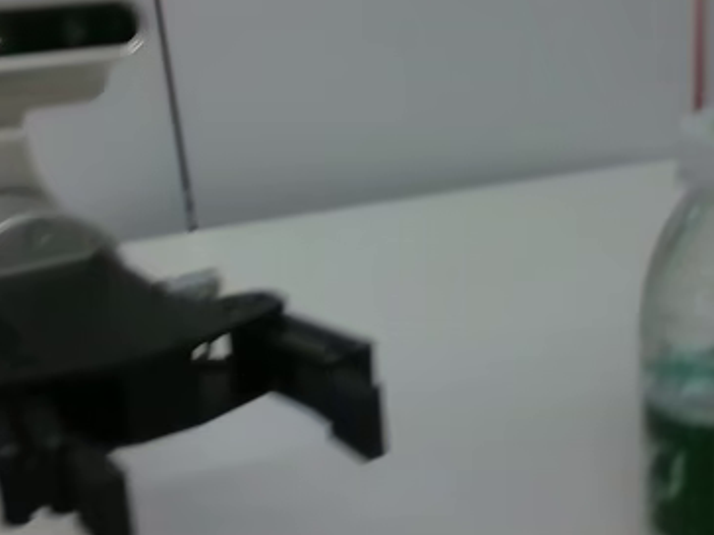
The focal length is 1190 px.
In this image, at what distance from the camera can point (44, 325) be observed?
1.268ft

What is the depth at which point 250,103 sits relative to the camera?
88.4 centimetres

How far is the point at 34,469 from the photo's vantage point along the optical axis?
1.102 feet

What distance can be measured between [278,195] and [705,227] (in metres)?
0.564

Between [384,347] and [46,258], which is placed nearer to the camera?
[46,258]

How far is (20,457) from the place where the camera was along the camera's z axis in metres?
0.339

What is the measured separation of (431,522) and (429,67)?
0.472m

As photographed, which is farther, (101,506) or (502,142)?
(502,142)

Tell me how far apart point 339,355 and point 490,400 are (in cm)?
22.7

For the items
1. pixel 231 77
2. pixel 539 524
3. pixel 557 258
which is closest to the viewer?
pixel 539 524

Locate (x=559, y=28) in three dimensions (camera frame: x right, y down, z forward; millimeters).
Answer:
(155, -183, 899)

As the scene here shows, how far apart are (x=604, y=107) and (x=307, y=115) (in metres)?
0.236

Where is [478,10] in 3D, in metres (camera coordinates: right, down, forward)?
(0.092, -0.193, 0.884)

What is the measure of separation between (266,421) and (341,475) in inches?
2.60

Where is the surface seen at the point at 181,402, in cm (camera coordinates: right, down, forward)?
(-5.4, 4.2, 37.7)

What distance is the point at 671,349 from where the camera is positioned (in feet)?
1.281

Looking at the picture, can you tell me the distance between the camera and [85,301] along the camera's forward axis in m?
0.402

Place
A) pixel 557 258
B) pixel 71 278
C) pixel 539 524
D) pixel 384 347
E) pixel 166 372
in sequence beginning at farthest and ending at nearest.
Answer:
1. pixel 557 258
2. pixel 384 347
3. pixel 539 524
4. pixel 71 278
5. pixel 166 372

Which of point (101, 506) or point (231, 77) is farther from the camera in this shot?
point (231, 77)

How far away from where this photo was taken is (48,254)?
432 millimetres

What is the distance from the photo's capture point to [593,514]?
0.496 m

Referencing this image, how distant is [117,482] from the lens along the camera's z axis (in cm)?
32.2

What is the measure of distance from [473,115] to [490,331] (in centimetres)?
28.9
